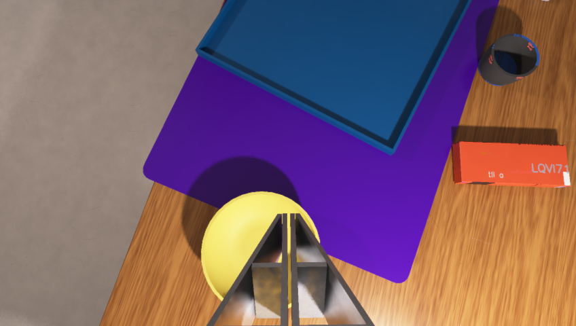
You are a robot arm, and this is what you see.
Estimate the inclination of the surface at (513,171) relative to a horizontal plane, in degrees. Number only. 0
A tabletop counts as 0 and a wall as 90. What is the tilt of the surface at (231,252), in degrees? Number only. 30
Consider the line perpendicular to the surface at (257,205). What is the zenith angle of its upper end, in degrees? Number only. 47
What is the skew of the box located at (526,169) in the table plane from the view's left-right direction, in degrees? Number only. 2
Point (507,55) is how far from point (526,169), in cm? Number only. 14.9
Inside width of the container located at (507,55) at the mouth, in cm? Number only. 4.9
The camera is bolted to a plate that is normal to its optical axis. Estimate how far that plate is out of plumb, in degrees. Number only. 80
